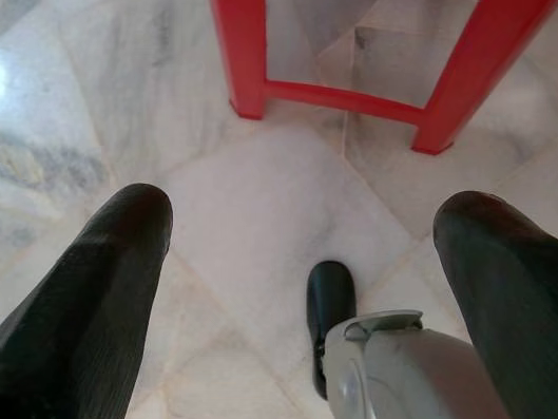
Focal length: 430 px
Query: closer one? point column 175, row 260 / point column 156, row 260
Answer in a sentence.
Result: Of point column 175, row 260 and point column 156, row 260, the one in front from the camera's view is point column 156, row 260.
Query: need distance point column 258, row 259 to point column 175, row 260
Answer in a sentence.
Result: The Euclidean distance from point column 258, row 259 to point column 175, row 260 measures 12.8cm.
Query: I want to know how far point column 321, row 49 is from the camera. Answer in a sentence.
Result: The camera is separated from point column 321, row 49 by 65.9cm.
Query: What's the z-distance of point column 364, row 405 from the camera? Answer in a sentence.
Result: In this image, the depth of point column 364, row 405 is roughly 29.0cm.
Query: How far is point column 191, row 194 from where the picture was taken? Answer in a sentence.
Result: Point column 191, row 194 appears at a camera distance of 65.6cm.
Query: In this picture, how far from the camera is point column 138, row 60? Answer in a sentence.
Result: The depth of point column 138, row 60 is 67.7cm.
